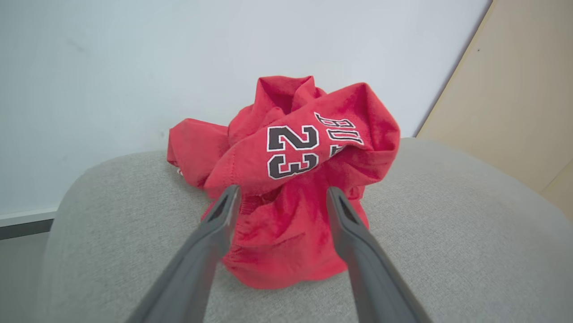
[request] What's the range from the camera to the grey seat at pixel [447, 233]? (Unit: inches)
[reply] Looks like 10.8 in.
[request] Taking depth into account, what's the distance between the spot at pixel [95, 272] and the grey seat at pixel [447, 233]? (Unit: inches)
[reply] That's roughly 14.9 in.
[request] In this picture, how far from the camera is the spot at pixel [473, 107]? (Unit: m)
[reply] Depth: 0.896 m.
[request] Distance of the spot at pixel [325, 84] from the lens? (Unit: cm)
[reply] Close to 68.4 cm.
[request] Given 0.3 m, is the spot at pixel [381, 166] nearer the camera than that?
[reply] yes
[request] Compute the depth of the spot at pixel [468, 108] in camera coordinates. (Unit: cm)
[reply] Around 91.5 cm.
